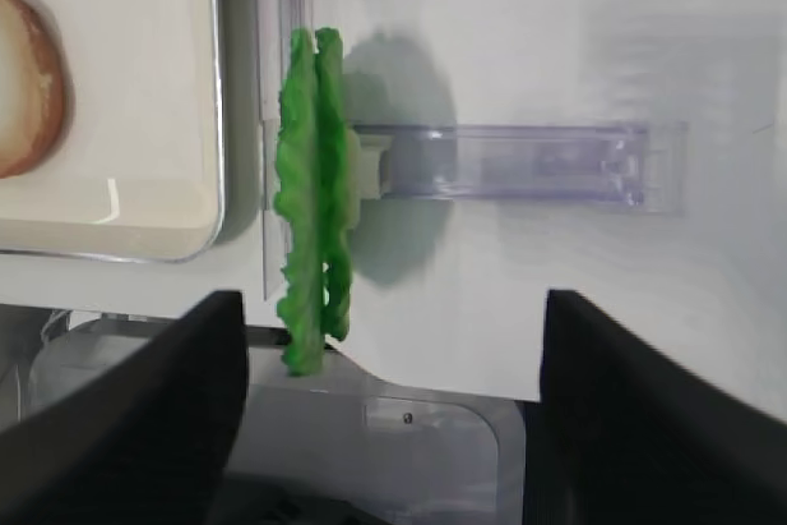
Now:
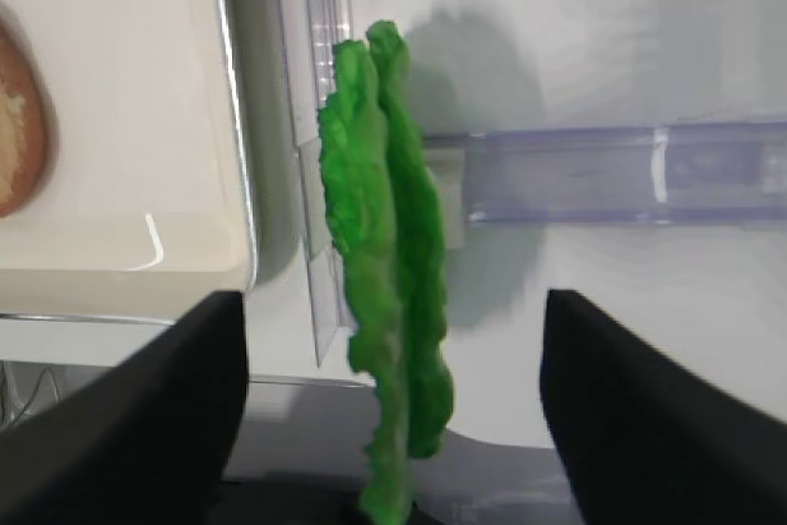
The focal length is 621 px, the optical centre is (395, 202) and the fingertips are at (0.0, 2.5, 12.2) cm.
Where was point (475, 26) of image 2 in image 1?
[403, 44]
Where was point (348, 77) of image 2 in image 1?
[293, 50]
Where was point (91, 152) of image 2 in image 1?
[99, 124]
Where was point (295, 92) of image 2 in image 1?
[263, 82]
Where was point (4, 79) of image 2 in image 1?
[38, 61]
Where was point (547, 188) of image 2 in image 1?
[454, 171]
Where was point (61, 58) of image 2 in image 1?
[85, 49]
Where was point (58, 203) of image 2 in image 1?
[68, 162]
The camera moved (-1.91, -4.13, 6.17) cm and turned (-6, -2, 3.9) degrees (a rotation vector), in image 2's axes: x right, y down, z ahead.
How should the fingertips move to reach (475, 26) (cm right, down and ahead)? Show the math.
Same point in image 1: (403, 44)
Lens distortion: small
With the camera's turn undone = (403, 44) rotated by (6, 2, -3.9) degrees = (412, -28)
Disparity in x = 412 - 475 = -63 px
Pixels from centre = 412 - 395 = 17 px
Depth = (focal length · move right - pixels from centre · move ahead) / disparity = (621 · (-1.91) - 17 · 6.17) / (-63) = (-1186.11 - 104.89) / (-63) = -1291 / (-63) = 20.5 cm
Right of the camera = (x - centre x) · depth / focal length = (475 - 395) · 20.5 / 621 = 2.6 cm
Down from the camera = (y - centre y) · depth / focal length = (26 - 202) · 20.5 / 621 = -5.8 cm
Offset = (right, down, depth) - fingertips = (2.6, -5.8, 20.5) - (0.0, 2.5, 12.2) = (2.6, -8.3, 8.3) cm
If I closed now, would that point be between the fingertips? no
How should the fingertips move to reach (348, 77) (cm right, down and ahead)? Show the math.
Same point in image 1: (293, 50)
Lens distortion: small
With the camera's turn undone = (293, 50) rotated by (6, 2, -3.9) degrees = (300, -13)
Disparity in y = -13 - 77 = -90 px
Pixels from centre = -13 - 202 = -215 px
Depth = (focal length · move down - pixels from centre · move ahead) / disparity = (621 · (-4.13) - (-215) · 6.17) / (-90) = (-2564.73 - (-1326.55)) / (-90) = -1238.18 / (-90) = 13.8 cm
Right of the camera = (x - centre x) · depth / focal length = (348 - 395) · 13.8 / 621 = -1.0 cm
Down from the camera = (y - centre y) · depth / focal length = (77 - 202) · 13.8 / 621 = -2.8 cm
Offset = (right, down, depth) - fingertips = (-1.0, -2.8, 13.8) - (0.0, 2.5, 12.2) = (-1.0, -5.3, 1.6) cm
If I closed now, would that point be between the fingertips? no
